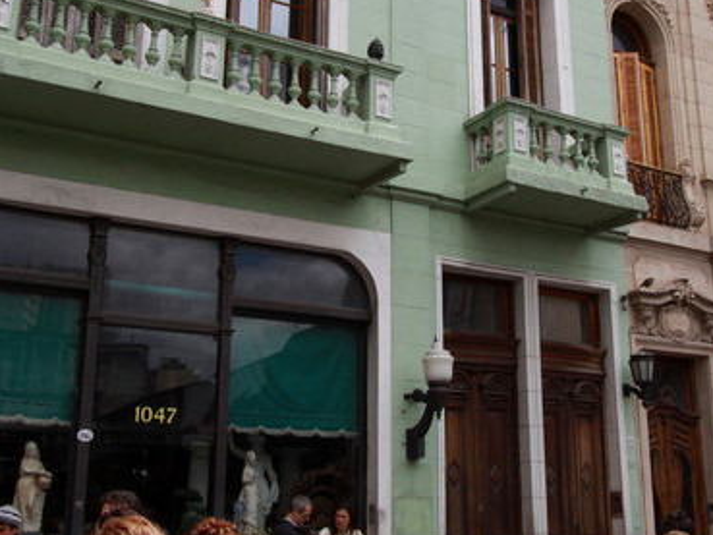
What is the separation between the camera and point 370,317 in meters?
10.3

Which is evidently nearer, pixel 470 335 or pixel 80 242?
pixel 80 242

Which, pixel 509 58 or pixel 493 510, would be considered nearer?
pixel 493 510

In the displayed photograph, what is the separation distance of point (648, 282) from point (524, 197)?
2.83 meters

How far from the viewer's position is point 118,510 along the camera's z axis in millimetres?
5938

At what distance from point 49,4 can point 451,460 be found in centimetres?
660

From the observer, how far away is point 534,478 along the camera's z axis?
35.0ft

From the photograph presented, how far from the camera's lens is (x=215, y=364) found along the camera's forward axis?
366 inches

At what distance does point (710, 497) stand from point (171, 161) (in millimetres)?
8695

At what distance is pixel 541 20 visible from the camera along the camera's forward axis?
41.9ft

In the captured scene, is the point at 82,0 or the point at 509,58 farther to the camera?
the point at 509,58

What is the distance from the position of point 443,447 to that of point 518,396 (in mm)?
1366

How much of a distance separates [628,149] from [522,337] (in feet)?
13.4

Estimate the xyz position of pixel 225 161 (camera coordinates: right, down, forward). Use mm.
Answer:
(-1431, -1165, 9587)

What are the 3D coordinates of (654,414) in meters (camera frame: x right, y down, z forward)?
(4.18, 2.06, 12.27)

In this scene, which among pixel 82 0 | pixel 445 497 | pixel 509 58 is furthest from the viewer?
pixel 509 58

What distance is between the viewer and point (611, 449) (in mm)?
11479

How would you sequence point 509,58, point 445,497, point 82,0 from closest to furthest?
point 82,0 < point 445,497 < point 509,58

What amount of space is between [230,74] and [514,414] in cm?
540

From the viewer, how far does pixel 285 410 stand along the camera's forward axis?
9653 millimetres

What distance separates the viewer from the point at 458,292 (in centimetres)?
1109

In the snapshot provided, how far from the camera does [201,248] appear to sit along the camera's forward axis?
9.50 m

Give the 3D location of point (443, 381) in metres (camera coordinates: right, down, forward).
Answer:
(0.97, 1.26, 9.72)
